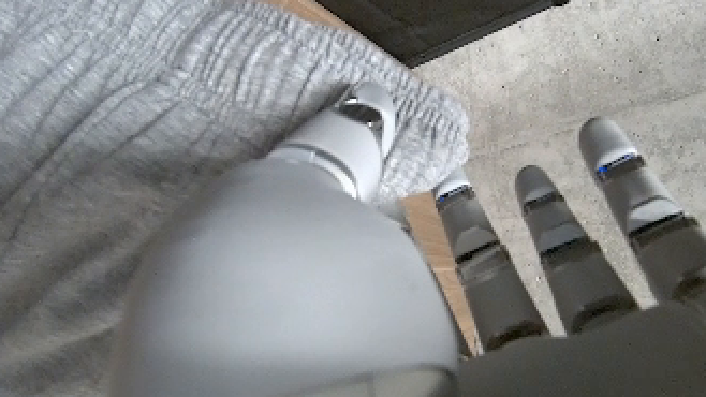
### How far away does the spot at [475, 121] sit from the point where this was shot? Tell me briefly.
Around 896 mm.

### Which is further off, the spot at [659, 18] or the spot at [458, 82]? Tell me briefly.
The spot at [458, 82] is further.

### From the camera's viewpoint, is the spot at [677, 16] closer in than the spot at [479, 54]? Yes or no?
Yes.

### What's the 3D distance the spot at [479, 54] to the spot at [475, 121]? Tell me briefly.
Roughly 115 mm.

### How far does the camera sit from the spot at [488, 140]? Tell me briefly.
Looks like 882 mm.

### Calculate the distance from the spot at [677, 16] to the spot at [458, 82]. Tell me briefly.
They're about 367 mm apart.

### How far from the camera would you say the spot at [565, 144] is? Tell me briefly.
Close to 818 mm.

